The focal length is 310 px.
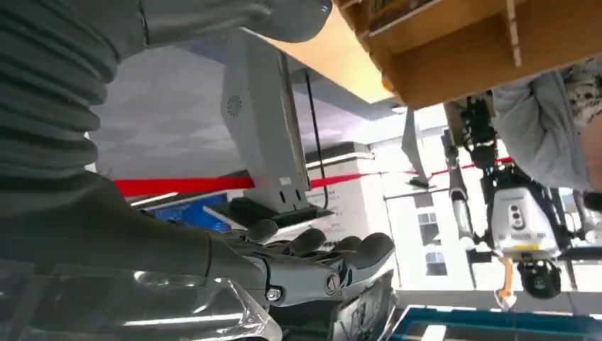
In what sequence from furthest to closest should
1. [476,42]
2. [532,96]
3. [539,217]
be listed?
[539,217]
[532,96]
[476,42]

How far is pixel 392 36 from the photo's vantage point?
0.928ft

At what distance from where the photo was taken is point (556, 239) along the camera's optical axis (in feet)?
5.157

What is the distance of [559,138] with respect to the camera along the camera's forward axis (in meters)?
0.769

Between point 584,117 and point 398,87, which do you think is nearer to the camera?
point 398,87

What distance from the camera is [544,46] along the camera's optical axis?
23.8cm

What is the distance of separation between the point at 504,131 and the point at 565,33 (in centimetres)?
66.4

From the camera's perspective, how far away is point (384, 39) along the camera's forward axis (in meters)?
0.286

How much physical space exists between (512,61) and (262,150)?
3.297 ft

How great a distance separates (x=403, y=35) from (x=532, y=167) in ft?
2.468

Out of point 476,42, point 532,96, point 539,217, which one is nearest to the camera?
point 476,42

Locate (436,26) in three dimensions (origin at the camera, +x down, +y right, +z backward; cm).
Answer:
(-13.0, 12.0, -27.1)

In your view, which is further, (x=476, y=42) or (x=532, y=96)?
(x=532, y=96)

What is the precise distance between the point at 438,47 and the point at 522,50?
0.067 metres

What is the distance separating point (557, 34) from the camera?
0.234m

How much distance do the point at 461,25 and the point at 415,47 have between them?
4.2cm

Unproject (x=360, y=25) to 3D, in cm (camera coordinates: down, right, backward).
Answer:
(-10.9, 4.3, -22.5)

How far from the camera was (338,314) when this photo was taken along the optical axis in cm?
268.5

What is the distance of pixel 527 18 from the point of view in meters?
0.246

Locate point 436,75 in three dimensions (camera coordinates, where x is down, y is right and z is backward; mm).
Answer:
(-90, 125, -284)

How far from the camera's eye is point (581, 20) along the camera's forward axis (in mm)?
227

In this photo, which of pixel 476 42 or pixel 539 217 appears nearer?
pixel 476 42

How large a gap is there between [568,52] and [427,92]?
0.103 meters
